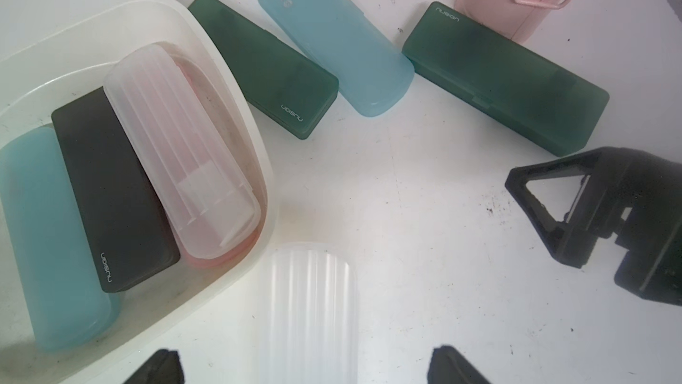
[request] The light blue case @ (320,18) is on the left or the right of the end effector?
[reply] right
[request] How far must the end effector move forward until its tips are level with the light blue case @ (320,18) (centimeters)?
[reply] 33.3
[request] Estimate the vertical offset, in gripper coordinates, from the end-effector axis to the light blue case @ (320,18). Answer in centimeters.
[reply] up by 8.0
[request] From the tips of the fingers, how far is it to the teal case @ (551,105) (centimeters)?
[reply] 34.0
